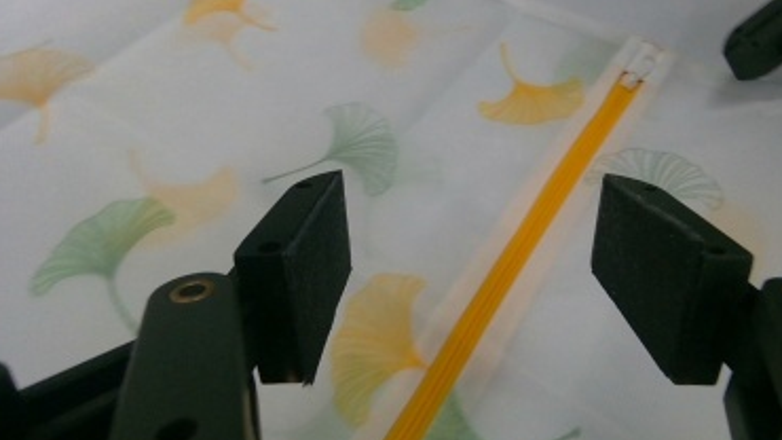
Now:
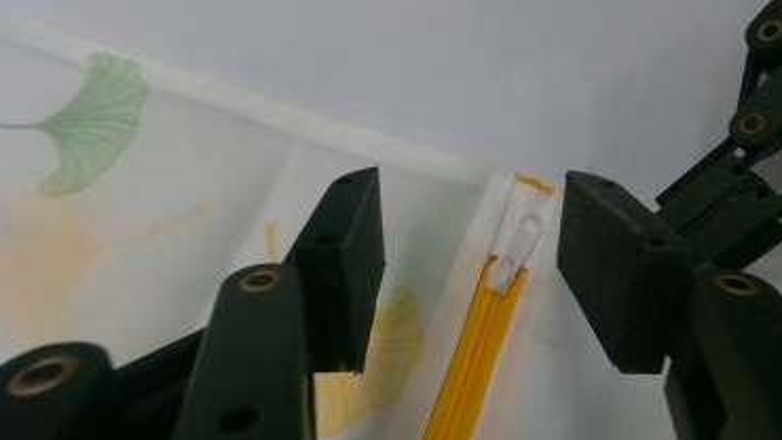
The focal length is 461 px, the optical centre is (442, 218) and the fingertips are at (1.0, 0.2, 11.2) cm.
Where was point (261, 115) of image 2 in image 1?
out of view
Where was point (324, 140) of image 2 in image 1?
[533, 11]
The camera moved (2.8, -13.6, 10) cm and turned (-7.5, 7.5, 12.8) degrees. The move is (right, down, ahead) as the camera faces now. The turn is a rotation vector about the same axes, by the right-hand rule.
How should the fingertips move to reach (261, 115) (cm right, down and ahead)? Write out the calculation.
Match in image 1: out of view, so can't triangulate
Depth: about 15.4 cm
Right of the camera = (x - centre x) * depth / focal length = (261 - 442) * 15.4 / 461 = -6.0 cm
Down from the camera = (y - centre y) * depth / focal length = (115 - 218) * 15.4 / 461 = -3.4 cm
From the fingertips = (right, down, depth) - fingertips = (-6.0, -3.4, 15.4) - (1.0, 0.2, 11.2) = (-7.0, -3.6, 4.2) cm
Would the fingertips close on that exact spot? no
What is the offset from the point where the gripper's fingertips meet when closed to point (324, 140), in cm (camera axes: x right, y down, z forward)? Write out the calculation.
Match in image 1: (533, 11)
Lens distortion: small
With the camera's turn undone = (533, 11) rotated by (7.5, -7.5, -12.8) degrees = (419, -73)
Shift in y = -73 - 140 = -213 px
Pixels from centre = -73 - 218 = -291 px
Depth = (focal length * move down - pixels from centre * move ahead) / shift = (461 * (-13.6) - (-291) * 10) / (-213) = (-6269.6 - (-2910)) / (-213) = -3359.6 / (-213) = 15.8 cm
Right of the camera = (x - centre x) * depth / focal length = (324 - 442) * 15.8 / 461 = -4.0 cm
Down from the camera = (y - centre y) * depth / focal length = (140 - 218) * 15.8 / 461 = -2.7 cm
From the fingertips = (right, down, depth) - fingertips = (-4.0, -2.7, 15.8) - (1.0, 0.2, 11.2) = (-5.0, -2.9, 4.6) cm
Would the fingertips close on that exact spot? no
